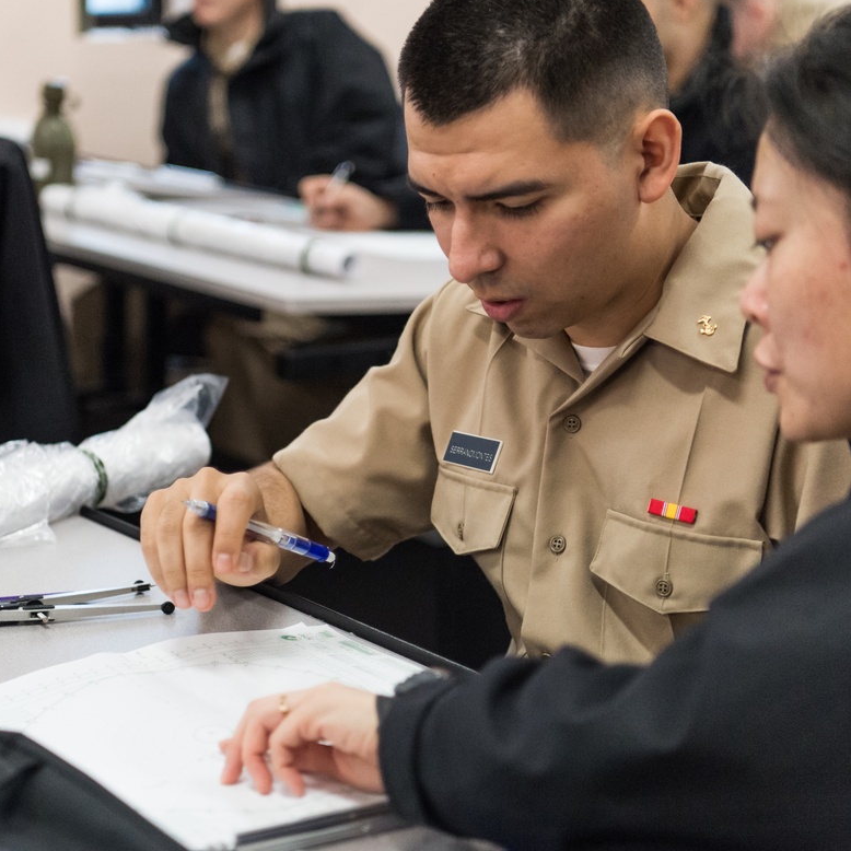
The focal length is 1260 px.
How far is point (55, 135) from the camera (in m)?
2.96
